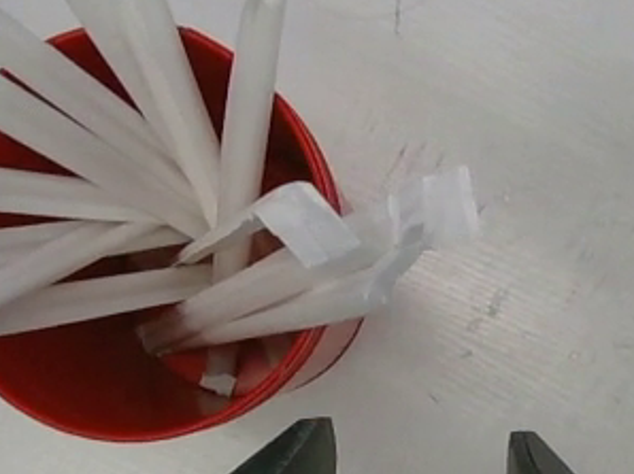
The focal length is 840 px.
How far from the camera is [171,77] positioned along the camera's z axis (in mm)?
230

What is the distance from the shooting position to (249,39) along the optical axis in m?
0.196

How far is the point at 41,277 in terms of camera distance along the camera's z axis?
234 mm

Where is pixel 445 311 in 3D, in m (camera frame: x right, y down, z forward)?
(0.056, 0.032, 0.360)

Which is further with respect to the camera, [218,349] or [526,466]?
[218,349]

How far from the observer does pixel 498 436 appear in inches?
13.79

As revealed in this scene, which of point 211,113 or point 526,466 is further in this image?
point 211,113

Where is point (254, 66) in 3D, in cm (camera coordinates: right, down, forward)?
(-1.4, -3.9, 20.3)

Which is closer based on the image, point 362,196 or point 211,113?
point 211,113

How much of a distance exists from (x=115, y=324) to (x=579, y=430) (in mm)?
195

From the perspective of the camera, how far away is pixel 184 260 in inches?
11.23

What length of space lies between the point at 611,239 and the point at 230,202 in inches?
7.46

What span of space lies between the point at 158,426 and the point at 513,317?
16.9cm

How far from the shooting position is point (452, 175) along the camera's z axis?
162 mm

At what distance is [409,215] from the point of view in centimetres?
16.2

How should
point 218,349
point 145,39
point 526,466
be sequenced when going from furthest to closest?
point 218,349 → point 145,39 → point 526,466

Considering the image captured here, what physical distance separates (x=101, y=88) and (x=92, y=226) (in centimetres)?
4.4

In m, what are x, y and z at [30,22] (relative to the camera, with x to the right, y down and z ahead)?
(-0.121, -0.091, 0.396)

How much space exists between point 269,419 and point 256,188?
0.155 meters

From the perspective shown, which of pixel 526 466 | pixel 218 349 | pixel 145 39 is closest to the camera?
pixel 526 466

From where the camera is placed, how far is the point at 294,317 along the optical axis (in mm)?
212

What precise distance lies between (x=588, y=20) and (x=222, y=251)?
20.9 cm

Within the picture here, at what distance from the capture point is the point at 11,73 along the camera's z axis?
230 millimetres
